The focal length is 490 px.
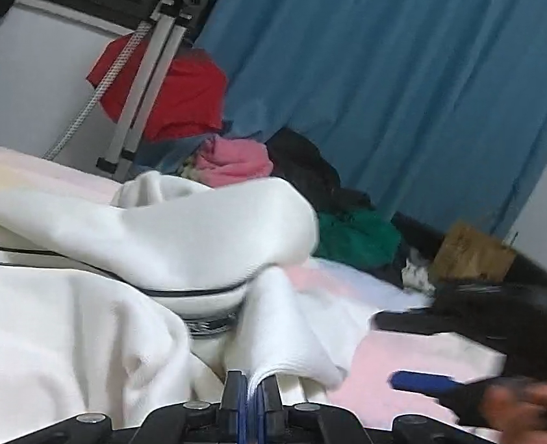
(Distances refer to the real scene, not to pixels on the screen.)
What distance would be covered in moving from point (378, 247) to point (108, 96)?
0.938 meters

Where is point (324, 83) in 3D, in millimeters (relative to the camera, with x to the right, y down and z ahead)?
(192, -521, 1760)

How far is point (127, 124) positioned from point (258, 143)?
57.0cm

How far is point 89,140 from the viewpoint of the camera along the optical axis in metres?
1.700

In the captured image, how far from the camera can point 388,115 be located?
1798 millimetres

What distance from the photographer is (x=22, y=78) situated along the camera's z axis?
63.39 inches

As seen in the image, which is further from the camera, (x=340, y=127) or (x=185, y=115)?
(x=340, y=127)

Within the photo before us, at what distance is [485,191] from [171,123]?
1330 millimetres

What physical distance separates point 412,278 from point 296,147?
60.4 cm

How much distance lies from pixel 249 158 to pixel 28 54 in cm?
94.9

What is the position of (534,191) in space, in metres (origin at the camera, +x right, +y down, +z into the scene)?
(1.159, -0.161, 1.934)

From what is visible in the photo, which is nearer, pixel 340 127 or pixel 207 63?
pixel 207 63

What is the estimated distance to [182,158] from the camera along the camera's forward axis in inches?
61.25

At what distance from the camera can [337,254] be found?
4.470 feet

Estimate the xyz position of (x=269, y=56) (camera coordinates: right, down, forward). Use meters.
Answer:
(-0.009, -0.593, 1.666)

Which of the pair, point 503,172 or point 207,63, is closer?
point 207,63

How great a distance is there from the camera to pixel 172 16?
1.145m

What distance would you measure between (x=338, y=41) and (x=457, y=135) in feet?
2.004

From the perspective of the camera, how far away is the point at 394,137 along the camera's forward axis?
182.1 cm

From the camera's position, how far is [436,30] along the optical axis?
5.554 feet

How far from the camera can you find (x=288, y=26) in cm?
164.1
